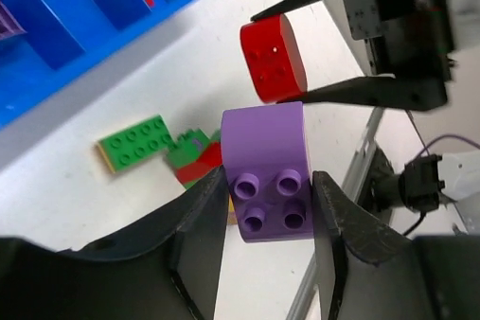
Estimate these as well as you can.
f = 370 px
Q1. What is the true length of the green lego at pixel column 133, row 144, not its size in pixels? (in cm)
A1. 6.4 cm.

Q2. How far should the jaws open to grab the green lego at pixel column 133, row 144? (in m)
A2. 0.032 m.

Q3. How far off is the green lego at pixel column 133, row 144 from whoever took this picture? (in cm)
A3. 33.7 cm.

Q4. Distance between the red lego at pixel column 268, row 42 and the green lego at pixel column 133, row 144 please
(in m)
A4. 0.163 m.

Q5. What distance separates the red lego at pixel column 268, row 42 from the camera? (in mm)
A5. 264 mm.

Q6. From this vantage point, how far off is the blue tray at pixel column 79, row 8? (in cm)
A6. 35.4 cm.

